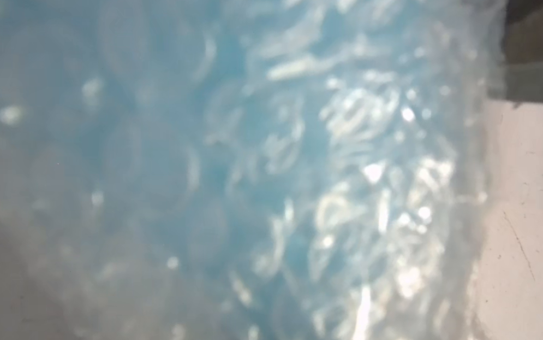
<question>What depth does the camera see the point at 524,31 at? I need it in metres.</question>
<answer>0.062</answer>
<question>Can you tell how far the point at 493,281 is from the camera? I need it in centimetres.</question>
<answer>16.5</answer>
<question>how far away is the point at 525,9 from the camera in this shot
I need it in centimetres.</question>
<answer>6.2</answer>
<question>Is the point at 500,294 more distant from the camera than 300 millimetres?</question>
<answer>no</answer>
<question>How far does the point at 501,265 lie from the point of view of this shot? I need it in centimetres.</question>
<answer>16.7</answer>
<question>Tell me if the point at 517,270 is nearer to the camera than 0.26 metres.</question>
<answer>yes</answer>
